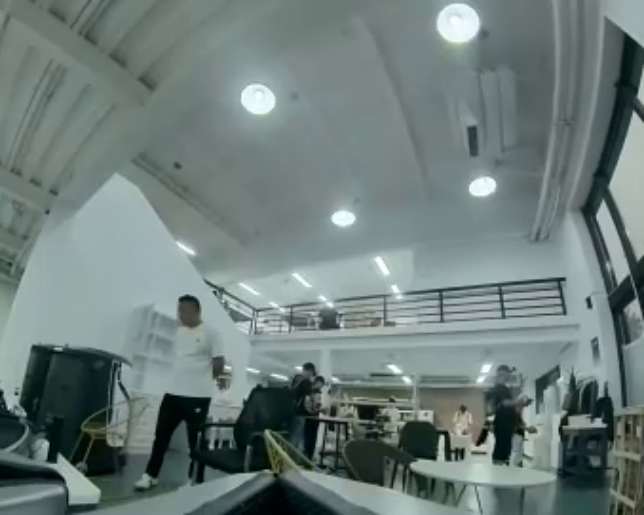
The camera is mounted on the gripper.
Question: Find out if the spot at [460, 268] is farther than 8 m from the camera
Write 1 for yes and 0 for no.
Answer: 0

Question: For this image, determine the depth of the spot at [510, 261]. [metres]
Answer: about 5.62 m

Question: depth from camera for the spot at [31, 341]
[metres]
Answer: about 1.67 m

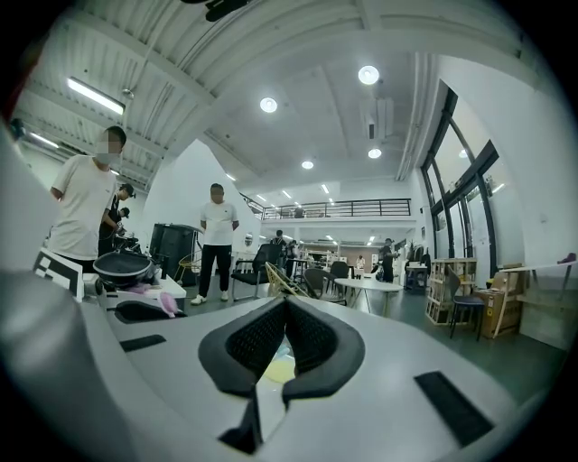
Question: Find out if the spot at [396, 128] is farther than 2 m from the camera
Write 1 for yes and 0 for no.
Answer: 1

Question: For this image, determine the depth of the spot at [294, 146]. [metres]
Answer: about 5.31 m

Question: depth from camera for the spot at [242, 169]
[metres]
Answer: about 7.18 m

